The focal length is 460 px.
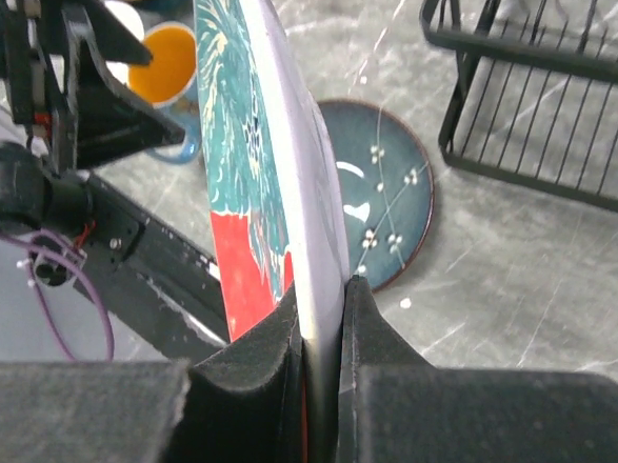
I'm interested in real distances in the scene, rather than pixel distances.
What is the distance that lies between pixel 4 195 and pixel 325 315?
48.5 centimetres

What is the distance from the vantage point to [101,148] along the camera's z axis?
1.007 ft

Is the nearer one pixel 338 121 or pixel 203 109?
pixel 203 109

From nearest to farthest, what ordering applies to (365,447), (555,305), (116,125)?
1. (365,447)
2. (116,125)
3. (555,305)

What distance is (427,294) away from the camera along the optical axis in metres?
0.439

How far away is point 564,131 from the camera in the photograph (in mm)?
412

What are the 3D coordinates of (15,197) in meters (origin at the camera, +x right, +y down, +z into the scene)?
(-0.292, -0.034, 0.481)

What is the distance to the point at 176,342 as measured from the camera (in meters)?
0.527

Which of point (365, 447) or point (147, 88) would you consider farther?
point (147, 88)

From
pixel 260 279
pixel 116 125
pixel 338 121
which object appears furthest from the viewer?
pixel 338 121

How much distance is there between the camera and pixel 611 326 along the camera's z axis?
14.85 inches

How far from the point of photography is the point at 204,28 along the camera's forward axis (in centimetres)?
21.1

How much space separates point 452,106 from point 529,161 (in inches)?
3.84

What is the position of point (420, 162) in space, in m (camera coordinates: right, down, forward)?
(0.109, -0.067, 0.434)

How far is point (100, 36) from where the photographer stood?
1.157 ft

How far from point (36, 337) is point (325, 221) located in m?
0.619

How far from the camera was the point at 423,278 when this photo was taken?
1.451ft

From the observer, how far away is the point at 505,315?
1.345 ft

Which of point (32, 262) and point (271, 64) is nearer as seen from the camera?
point (271, 64)

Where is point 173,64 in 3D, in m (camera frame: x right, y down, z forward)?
(-0.144, -0.179, 0.501)

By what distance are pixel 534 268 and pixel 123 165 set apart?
1.628 ft

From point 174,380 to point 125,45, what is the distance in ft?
1.284

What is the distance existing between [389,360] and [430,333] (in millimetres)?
377
